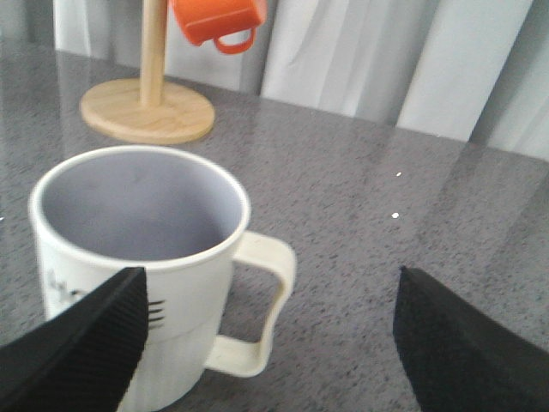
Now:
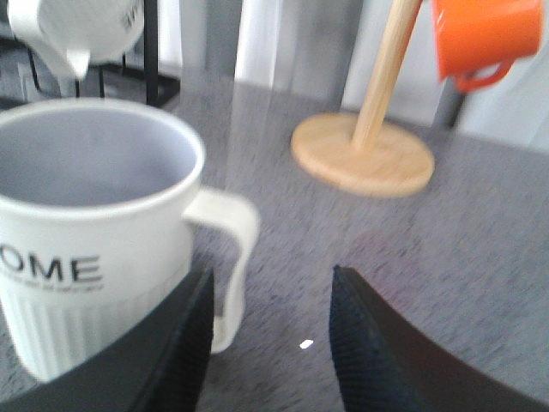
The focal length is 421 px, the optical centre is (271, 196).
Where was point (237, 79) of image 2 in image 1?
[58, 49]
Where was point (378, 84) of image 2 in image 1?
[145, 45]
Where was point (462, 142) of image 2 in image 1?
[259, 103]
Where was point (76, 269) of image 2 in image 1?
out of view
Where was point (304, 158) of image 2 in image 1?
[85, 113]
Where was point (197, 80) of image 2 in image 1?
[11, 49]
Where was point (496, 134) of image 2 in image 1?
[289, 97]
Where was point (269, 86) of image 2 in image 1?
[87, 55]
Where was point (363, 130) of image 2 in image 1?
[144, 89]
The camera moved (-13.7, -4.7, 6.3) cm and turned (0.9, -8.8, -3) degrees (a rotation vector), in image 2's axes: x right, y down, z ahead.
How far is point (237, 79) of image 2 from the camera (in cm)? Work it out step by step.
Same point in image 1: (58, 49)
Lens distortion: small
Without the rotation = (58, 49) rotated by (-0.9, 8.8, 3) degrees = (142, 56)
Parallax in x = 142 - 237 = -95 px
Pixels from centre = 142 - 271 = -129 px
Depth = (focal length × move right - pixels from centre × move ahead) / parallax = (421 × (-13.7) - (-129) × 6.3) / (-95) = (-5767.7 - (-812.7)) / (-95) = -4955 / (-95) = 52.2 cm
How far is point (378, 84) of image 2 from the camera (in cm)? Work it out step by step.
Same point in image 1: (145, 45)
Lens distortion: small
Without the rotation = (145, 45) rotated by (-0.9, 8.8, 3) degrees = (221, 53)
Parallax in x = 221 - 378 = -157 px
Pixels from centre = 221 - 271 = -50 px
Depth = (focal length × move right - pixels from centre × move ahead) / parallax = (421 × (-13.7) - (-50) × 6.3) / (-157) = (-5767.7 - (-315)) / (-157) = -5452.7 / (-157) = 34.7 cm
